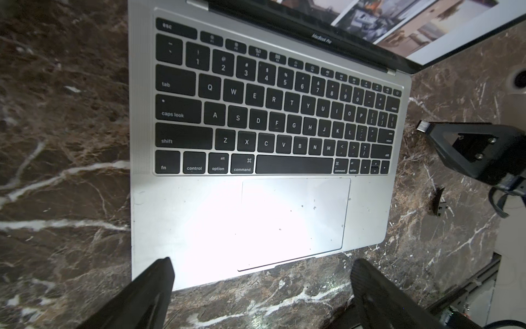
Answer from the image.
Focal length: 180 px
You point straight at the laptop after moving 9 millimeters right and 71 millimeters up.
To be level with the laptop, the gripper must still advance 111 millimeters.
